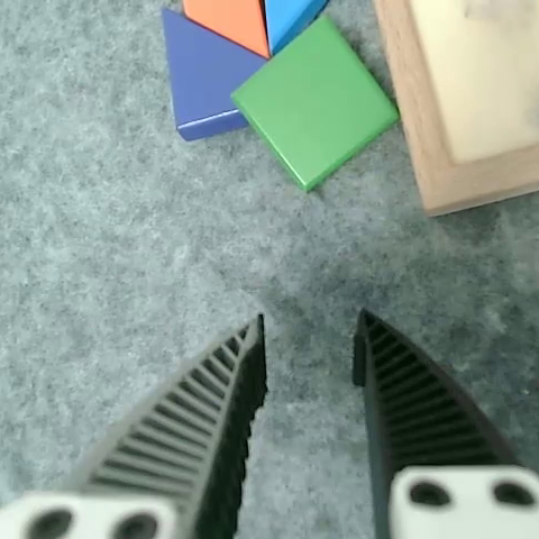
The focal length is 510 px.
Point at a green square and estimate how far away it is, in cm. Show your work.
Pixel: (313, 101)
Edge pixels: (277, 56), (355, 153)
Span in the image = sqrt((355 - 277)^2 + (153 - 56)^2) = 124 px
Real span ≈ 3.5 cm
Depth = focal length * real span / span in the image = 510 * 3.5 / 124 = 14.4 cm
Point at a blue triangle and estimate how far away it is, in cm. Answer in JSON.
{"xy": [209, 66], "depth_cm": 16.0}
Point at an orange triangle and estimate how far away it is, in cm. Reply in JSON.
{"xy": [236, 19], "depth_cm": 16.1}
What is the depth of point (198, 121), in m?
0.157
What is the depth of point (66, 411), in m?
0.164
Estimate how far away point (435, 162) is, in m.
0.135
